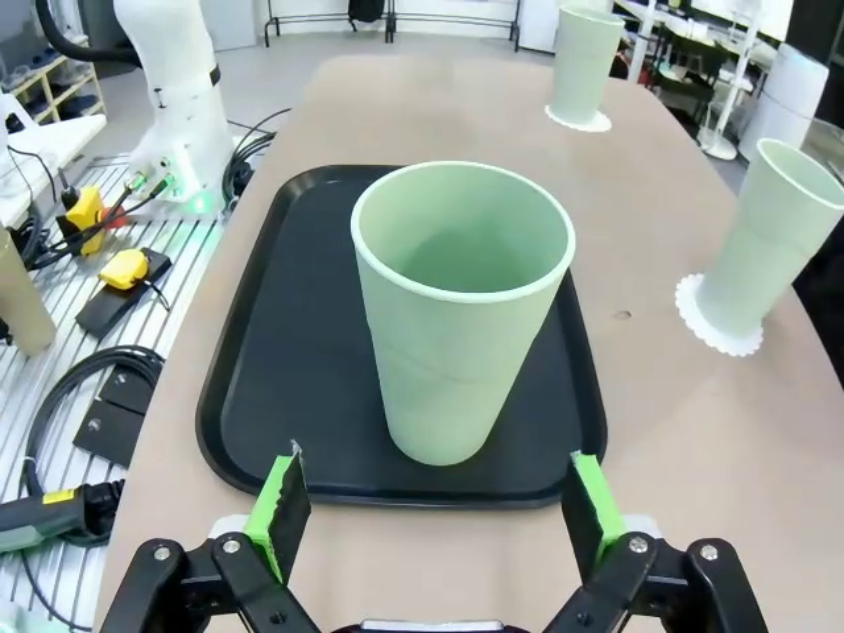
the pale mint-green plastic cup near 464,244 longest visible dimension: 130mm
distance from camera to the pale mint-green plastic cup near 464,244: 234mm
